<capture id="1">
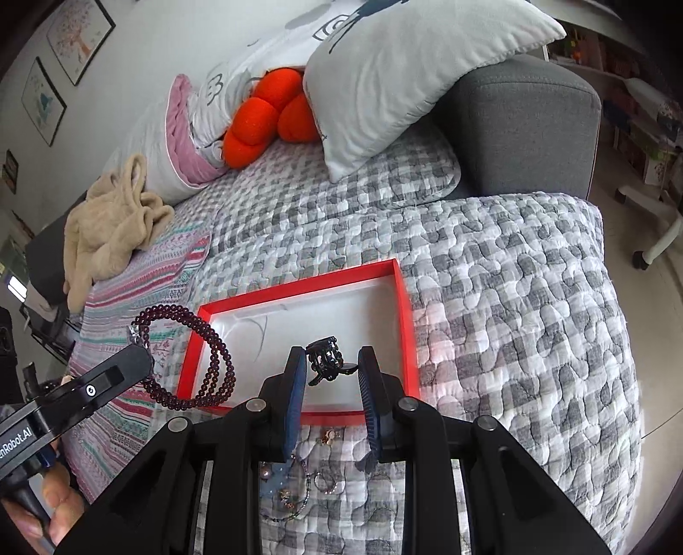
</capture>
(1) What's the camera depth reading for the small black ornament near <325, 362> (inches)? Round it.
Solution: 5 in or so.
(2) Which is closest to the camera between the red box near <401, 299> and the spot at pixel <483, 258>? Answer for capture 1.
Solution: The red box near <401, 299>, I think.
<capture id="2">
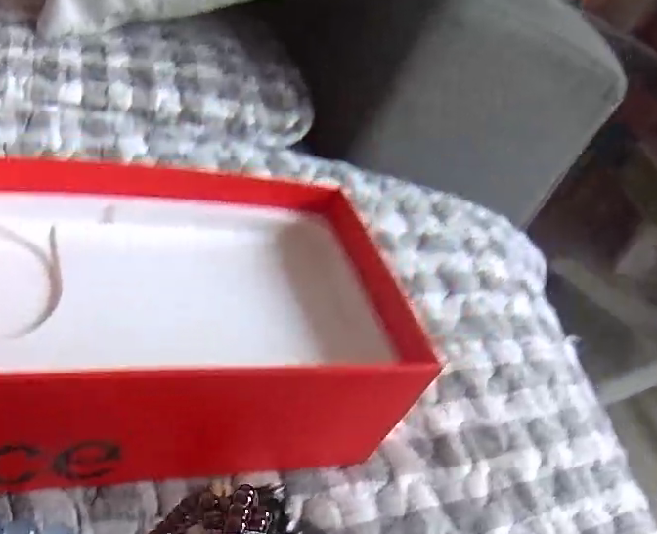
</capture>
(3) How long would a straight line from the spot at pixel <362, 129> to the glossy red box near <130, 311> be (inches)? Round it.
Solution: My estimate is 11 in.
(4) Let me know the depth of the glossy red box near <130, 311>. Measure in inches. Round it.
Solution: About 9 in from the camera.
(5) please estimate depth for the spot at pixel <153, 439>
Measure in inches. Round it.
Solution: The spot at pixel <153, 439> sits about 8 in away.
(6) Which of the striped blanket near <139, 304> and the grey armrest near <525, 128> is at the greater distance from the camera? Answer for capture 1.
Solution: Probably the striped blanket.
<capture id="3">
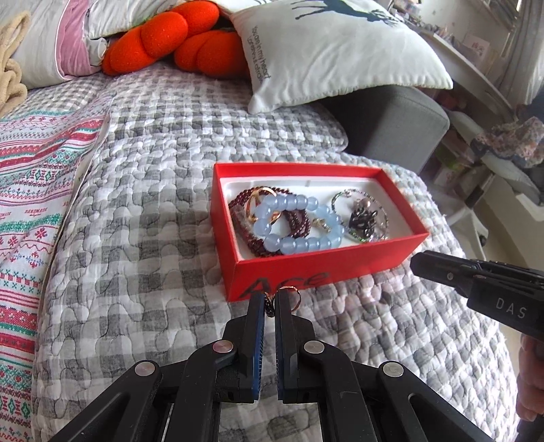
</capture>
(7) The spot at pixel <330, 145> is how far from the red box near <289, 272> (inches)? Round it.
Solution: approx 13 in
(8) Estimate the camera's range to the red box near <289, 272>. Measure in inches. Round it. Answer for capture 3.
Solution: 6 in.
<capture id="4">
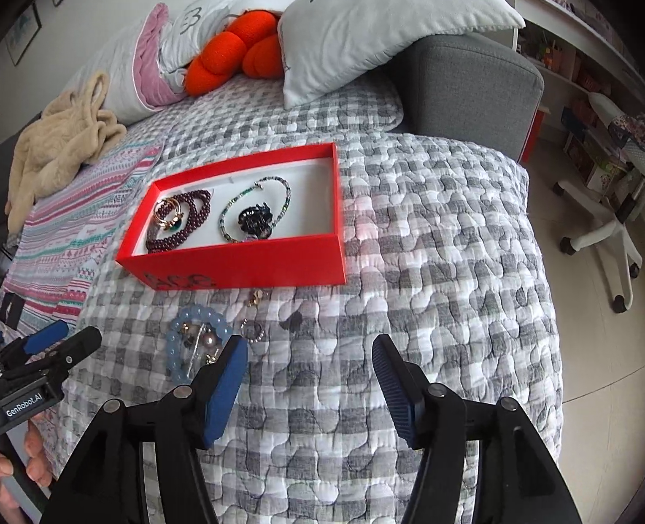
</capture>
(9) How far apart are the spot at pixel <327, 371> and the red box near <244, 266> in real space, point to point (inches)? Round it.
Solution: Roughly 3 in in a straight line.
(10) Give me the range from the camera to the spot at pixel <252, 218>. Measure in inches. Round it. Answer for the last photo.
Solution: Depth: 7 in.
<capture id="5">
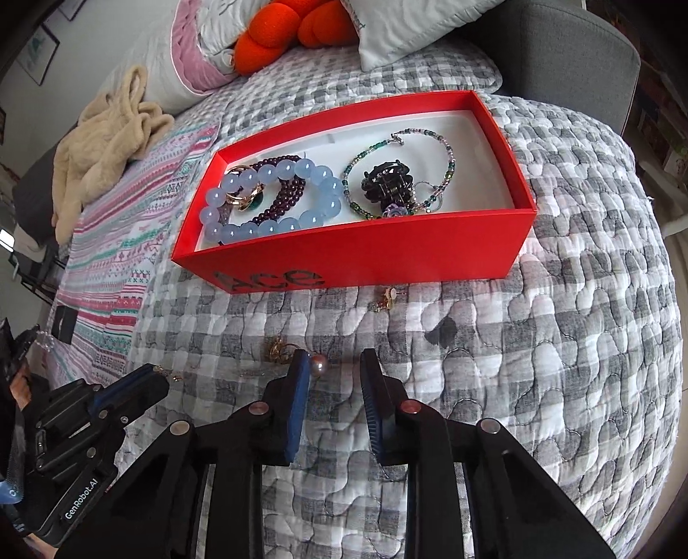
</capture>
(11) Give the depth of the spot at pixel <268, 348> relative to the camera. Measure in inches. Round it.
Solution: Maybe 6 in.
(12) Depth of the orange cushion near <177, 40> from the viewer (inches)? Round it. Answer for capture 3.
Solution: It's roughly 18 in from the lens.
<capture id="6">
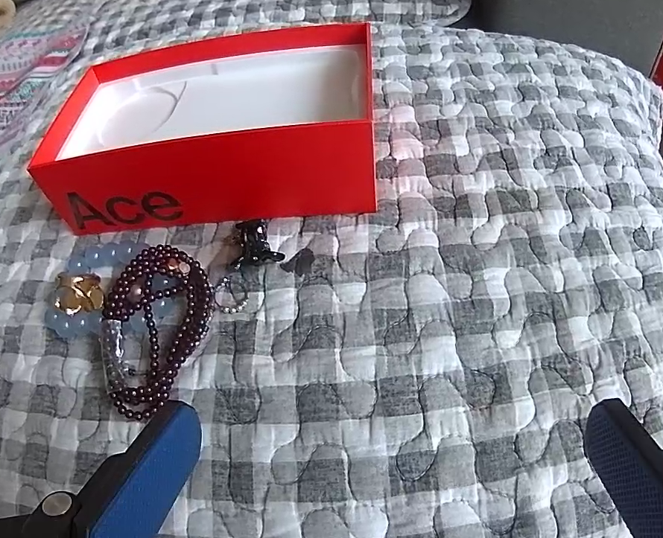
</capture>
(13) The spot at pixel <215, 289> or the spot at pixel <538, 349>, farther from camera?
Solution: Looks like the spot at pixel <215, 289>.
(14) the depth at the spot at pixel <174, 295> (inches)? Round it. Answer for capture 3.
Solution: About 7 in from the camera.
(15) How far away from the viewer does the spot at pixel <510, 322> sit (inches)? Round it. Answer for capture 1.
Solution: About 6 in.
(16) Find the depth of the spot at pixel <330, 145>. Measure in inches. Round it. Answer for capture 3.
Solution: Maybe 17 in.
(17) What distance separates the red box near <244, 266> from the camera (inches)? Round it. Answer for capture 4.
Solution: That's 7 in.
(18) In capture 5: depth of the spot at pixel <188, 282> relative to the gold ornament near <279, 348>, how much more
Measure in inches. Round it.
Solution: Something like 2 in.
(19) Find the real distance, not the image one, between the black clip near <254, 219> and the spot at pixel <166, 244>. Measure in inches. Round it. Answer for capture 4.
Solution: About 3 in apart.
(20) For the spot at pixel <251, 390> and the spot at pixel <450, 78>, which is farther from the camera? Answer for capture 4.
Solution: That would be the spot at pixel <450, 78>.
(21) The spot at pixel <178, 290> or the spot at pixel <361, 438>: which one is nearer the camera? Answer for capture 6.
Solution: Pretty sure it's the spot at pixel <361, 438>.
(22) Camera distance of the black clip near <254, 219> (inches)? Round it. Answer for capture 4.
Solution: I'd estimate 7 in.
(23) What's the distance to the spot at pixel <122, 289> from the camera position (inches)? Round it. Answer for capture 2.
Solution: Roughly 9 in from the viewpoint.
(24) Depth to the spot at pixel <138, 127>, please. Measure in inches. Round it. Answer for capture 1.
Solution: About 27 in from the camera.
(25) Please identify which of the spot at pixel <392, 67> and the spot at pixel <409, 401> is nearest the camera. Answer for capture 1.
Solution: Going with the spot at pixel <409, 401>.
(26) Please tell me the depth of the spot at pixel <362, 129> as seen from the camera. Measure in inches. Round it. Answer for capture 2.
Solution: 19 in, roughly.
